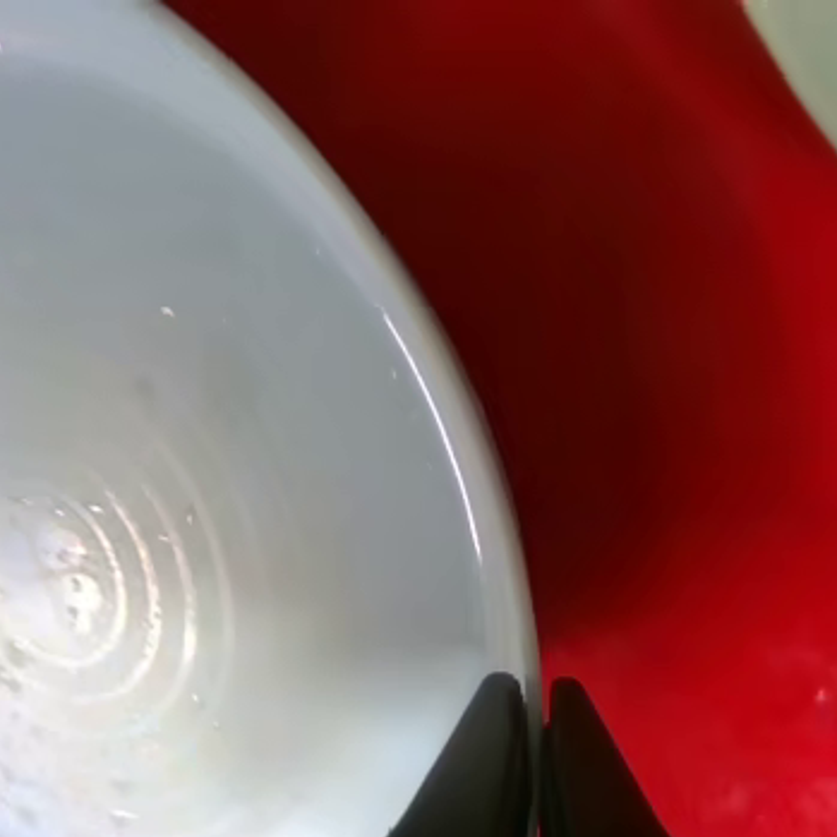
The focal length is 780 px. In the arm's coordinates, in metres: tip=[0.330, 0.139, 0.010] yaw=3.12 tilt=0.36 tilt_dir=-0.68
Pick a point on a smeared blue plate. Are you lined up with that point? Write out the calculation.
Smeared blue plate: pixel (133, 432)
Spot straight below the gripper: (564, 647)
Error right in the picture: about -0.072 m
Error up in the picture: about 0.026 m
Picture right, in the arm's axes = (cos(yaw), sin(yaw)) = (cos(3.12), sin(3.12)) = (-1.000, 0.022)
Picture up, in the arm's axes = (-sin(yaw), cos(yaw)) = (-0.022, -1.000)
Move = error right * picture right + error up * picture up = -0.072 * (-1.000, 0.022) + 0.026 * (-0.022, -1.000) = (0.071, -0.028) m
Goal = tip + move = (0.330, 0.139) + (0.071, -0.028) = (0.401, 0.111) m
Length of the move = sqrt(0.071^2 + (-0.028)^2) = 0.076 m
Lined up (within 0.02 m)? 0.076 >= 0.02, so no
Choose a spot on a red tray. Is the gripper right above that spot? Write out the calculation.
Red tray: pixel (778, 552)
Spot straight below the gripper: (564, 647)
Error right in the picture: about 0.028 m
Error up in the picture: about 0.018 m
Picture right, in the arm's axes = (cos(yaw), sin(yaw)) = (cos(3.12), sin(3.12)) = (-1.000, 0.022)
Picture up, in the arm's axes = (-sin(yaw), cos(yaw)) = (-0.022, -1.000)
Move = error right * picture right + error up * picture up = 0.028 * (-1.000, 0.022) + 0.018 * (-0.022, -1.000) = (-0.028, -0.017) m
Goal = tip + move = (0.330, 0.139) + (-0.028, -0.017) = (0.302, 0.122) m
Length of the move = sqrt((-0.028)^2 + (-0.017)^2) = 0.033 m
Lined up (within 0.02 m)? 0.033 >= 0.02, so no
